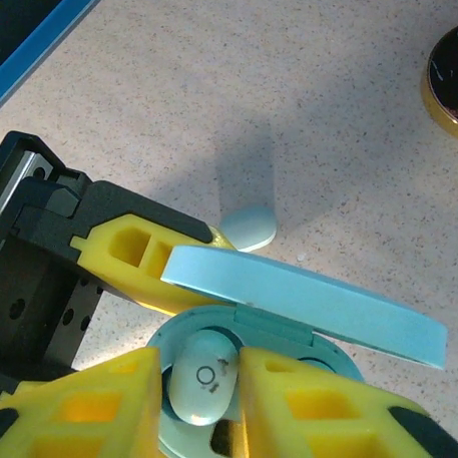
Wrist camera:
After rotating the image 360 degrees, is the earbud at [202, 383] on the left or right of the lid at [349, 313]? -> left
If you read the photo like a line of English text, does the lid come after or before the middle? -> after
